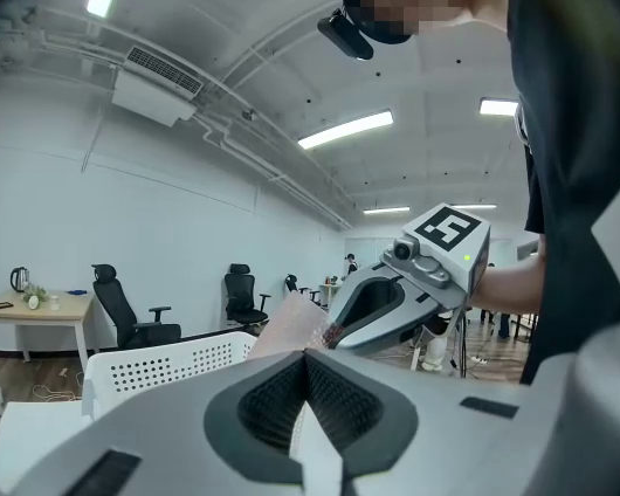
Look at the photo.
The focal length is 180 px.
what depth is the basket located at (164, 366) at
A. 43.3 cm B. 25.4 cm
B
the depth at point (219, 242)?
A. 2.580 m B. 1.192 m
A
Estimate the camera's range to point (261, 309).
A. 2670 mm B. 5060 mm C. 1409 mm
A
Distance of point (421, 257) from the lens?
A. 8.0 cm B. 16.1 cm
B
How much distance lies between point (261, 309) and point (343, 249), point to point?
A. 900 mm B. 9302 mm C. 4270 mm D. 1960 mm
C
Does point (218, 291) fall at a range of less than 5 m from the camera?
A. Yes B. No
A
